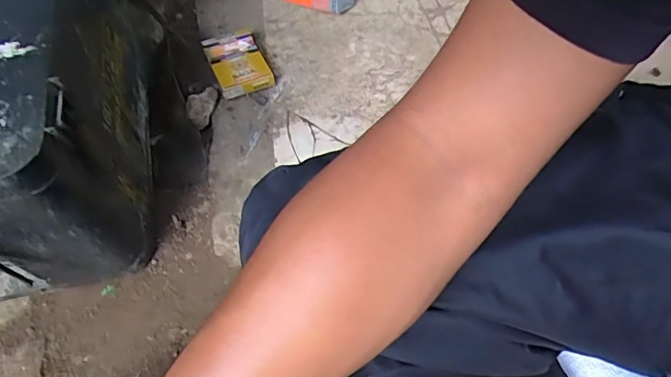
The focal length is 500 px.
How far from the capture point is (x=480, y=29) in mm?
233

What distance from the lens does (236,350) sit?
0.802 ft

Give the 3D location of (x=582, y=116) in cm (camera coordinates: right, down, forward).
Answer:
(11.3, -3.3, 23.1)

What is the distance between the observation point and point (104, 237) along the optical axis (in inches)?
17.99

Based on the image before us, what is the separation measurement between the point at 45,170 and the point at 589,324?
39.0 centimetres

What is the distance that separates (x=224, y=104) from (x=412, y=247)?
1.450 ft

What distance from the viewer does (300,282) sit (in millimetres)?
242

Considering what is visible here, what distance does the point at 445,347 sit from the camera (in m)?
0.301

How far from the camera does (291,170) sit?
34.0 centimetres

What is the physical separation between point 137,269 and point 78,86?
0.206m

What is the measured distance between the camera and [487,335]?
0.987 ft

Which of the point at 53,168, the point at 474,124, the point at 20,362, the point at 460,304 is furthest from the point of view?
the point at 20,362

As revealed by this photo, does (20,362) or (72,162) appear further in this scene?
(20,362)

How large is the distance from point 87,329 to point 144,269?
81 mm

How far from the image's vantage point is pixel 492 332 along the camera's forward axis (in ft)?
0.987

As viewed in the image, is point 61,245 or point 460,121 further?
point 61,245

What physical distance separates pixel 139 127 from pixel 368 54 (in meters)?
0.308

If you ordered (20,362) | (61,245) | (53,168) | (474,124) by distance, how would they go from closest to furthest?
(474,124) < (53,168) < (61,245) < (20,362)

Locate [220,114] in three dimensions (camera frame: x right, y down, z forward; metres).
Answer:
(-0.144, -0.093, 0.622)

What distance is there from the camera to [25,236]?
0.421 metres

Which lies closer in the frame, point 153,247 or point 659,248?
point 659,248

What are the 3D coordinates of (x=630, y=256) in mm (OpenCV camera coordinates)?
(190, 44, 323)

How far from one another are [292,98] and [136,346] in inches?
13.45
